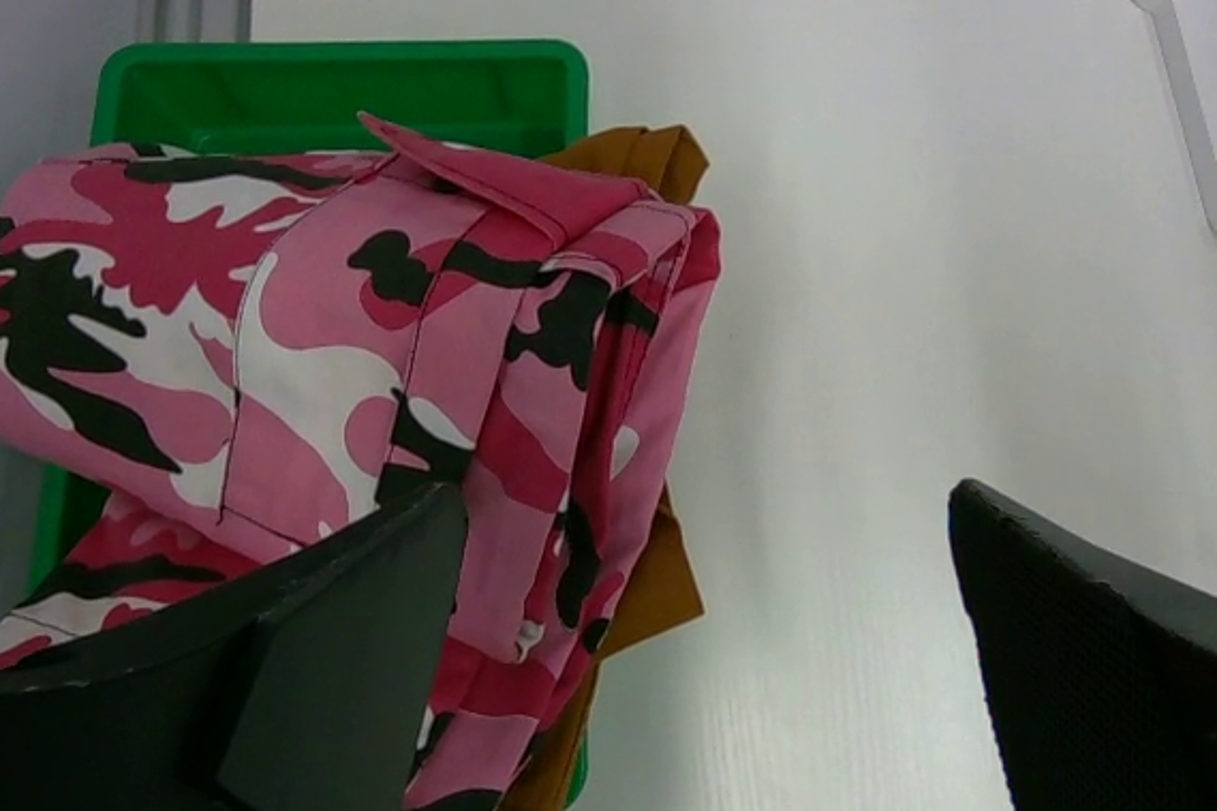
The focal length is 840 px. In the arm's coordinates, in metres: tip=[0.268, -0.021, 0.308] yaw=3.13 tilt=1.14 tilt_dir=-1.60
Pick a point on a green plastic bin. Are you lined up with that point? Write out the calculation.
Green plastic bin: at (503, 95)
Spot straight below the gripper: (688, 571)
Offset right in the image ≈ -0.102 m
Offset up in the image ≈ 0.258 m
Image right, in the arm's axes = (cos(yaw), sin(yaw)) = (cos(3.13), sin(3.13)) = (-1.000, 0.012)
Image up, in the arm's axes = (-sin(yaw), cos(yaw)) = (-0.012, -1.000)
Move = offset right × image right + offset up × image up = -0.102 × (-1.000, 0.012) + 0.258 × (-0.012, -1.000) = (0.099, -0.259) m
New position = tip + move = (0.268, -0.021) + (0.099, -0.259) = (0.367, -0.280) m
Length of the move = √(0.099² + (-0.259)²) = 0.277 m
Lined up (within 0.02 m)? 0.277 ≥ 0.02, so no
